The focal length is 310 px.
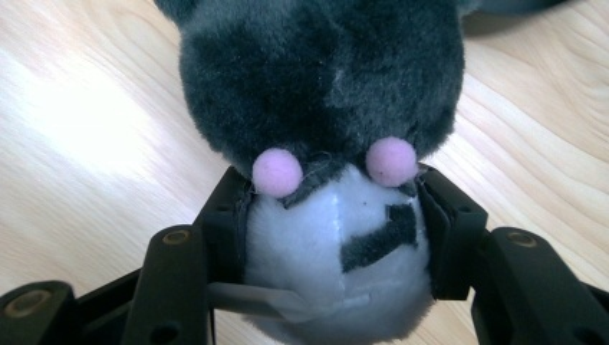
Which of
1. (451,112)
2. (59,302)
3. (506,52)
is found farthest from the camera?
(506,52)

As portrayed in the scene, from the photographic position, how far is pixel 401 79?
0.07m

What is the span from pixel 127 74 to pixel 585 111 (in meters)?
0.24

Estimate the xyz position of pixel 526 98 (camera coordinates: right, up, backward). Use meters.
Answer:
(0.120, 0.040, -0.168)

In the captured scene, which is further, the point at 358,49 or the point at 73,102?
the point at 73,102

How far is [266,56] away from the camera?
64mm

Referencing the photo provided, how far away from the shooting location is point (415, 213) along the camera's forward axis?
0.269 feet

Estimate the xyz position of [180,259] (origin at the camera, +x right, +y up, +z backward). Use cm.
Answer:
(-2.5, -1.8, -6.3)

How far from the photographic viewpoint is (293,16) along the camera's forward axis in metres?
0.06

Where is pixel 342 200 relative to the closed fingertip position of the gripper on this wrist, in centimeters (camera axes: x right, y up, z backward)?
(0.0, 0.0, 3.9)

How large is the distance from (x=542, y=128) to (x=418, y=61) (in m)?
0.15

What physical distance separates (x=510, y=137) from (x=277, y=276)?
0.16 m

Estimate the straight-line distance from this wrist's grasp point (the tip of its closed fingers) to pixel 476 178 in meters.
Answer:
0.10

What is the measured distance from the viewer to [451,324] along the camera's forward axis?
0.17 meters

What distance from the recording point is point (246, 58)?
0.07 meters

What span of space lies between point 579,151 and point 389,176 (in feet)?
0.56

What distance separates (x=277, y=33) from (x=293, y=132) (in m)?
0.02

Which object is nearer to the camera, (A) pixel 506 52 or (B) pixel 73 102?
(B) pixel 73 102

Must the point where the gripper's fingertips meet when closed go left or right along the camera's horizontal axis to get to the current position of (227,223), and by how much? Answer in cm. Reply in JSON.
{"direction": "left", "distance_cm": 2.7}

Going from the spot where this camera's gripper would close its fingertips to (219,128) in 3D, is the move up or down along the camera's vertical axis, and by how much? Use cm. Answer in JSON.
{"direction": "up", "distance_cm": 1.6}

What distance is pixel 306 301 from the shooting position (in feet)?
0.22

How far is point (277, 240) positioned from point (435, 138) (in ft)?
0.15

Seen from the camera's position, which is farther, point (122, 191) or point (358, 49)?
point (122, 191)

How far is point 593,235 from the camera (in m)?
0.18

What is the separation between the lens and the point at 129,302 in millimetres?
66

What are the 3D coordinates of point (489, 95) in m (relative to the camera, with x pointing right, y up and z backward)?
(0.098, 0.041, -0.165)

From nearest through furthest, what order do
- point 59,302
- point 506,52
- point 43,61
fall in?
point 59,302 < point 43,61 < point 506,52
